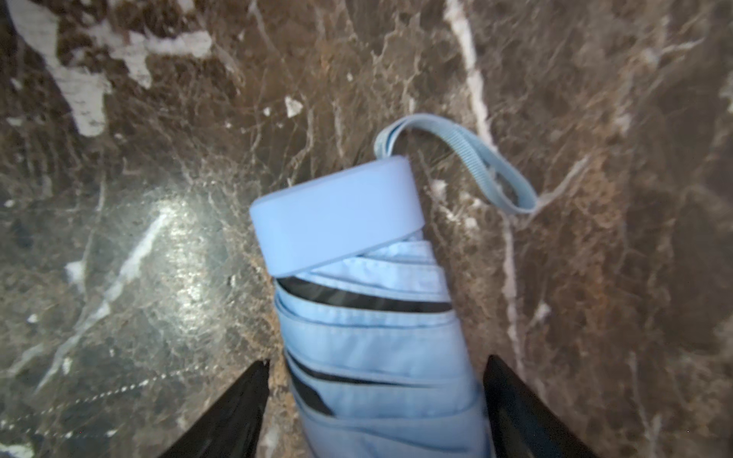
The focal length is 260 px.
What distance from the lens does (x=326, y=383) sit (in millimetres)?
72

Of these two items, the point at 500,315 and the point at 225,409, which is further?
the point at 500,315

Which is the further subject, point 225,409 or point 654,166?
point 654,166

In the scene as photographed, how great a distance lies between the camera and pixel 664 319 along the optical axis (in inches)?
4.81

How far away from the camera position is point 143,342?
0.10 metres

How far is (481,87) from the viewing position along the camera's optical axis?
0.10 m

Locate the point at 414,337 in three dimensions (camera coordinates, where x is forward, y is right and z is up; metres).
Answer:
(0.074, 0.015, -0.029)

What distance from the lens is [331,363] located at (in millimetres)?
73

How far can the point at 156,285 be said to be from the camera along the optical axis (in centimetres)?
9.9

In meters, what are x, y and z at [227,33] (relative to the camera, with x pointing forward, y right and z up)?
(0.090, -0.048, 0.064)

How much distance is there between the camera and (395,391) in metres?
0.07

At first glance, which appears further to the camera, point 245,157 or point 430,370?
point 245,157

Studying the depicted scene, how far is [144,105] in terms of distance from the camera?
0.09m

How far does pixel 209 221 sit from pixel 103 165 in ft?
0.13

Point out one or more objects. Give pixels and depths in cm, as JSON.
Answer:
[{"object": "loose strap", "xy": [522, 198], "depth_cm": 10.7}]

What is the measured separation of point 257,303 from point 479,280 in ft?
0.31

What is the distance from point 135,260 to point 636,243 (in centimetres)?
21.1

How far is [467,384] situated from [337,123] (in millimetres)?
93
